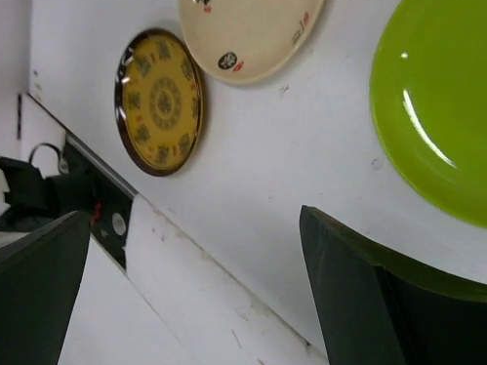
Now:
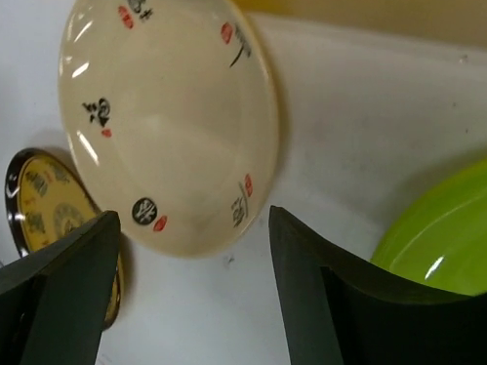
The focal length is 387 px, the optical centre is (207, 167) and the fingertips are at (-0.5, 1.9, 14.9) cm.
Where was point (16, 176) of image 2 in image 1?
[128, 58]
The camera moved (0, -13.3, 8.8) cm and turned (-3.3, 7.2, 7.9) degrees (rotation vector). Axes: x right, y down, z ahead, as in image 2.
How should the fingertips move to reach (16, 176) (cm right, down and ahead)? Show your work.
Match in image 1: (128, 58)
Lens distortion: small
With the camera's turn undone = (128, 58) rotated by (3.3, -7.2, -7.9) degrees = (57, 45)
Shift in y = 45 − 176 = -131 px
Pixels from centre = 45 − 167 = -122 px
Depth = (focal length × move down − pixels from centre × move ahead) / shift = (387 × (-13.3) − (-122) × 8.8) / (-131) = (-5147.1 − (-1073.6)) / (-131) = -4073.5 / (-131) = 31.1 cm
Right of the camera ≈ -15.5 cm
Down from the camera ≈ 0.7 cm
Offset = (right, down, depth) − fingertips = (-15.5, 0.7, 31.1) − (-0.5, 1.9, 14.9) = (-15.0, -1.2, 16.2) cm
Would closing now pinch that exact spot? no
